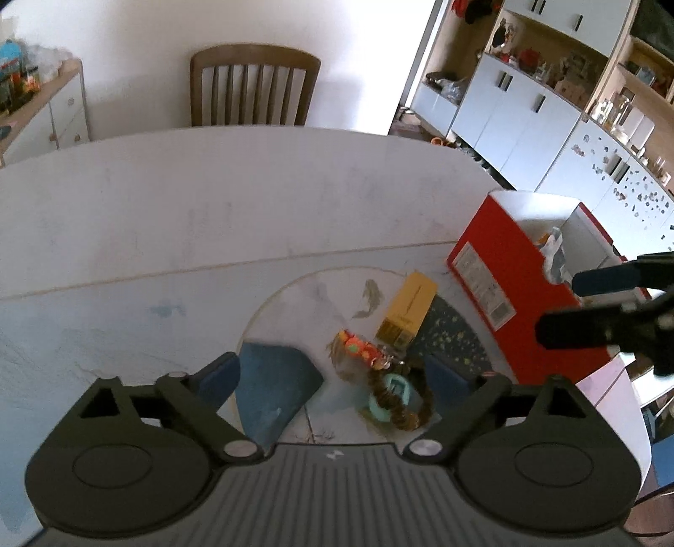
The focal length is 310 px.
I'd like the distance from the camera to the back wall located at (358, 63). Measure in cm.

roughly 99.7cm

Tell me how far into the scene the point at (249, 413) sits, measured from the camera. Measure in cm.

roughly 21.2cm

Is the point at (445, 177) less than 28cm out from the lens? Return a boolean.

false

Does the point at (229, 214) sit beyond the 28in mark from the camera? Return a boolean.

false

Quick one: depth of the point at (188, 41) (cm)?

roughly 71.5cm

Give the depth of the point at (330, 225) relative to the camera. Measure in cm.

roughly 36.0cm

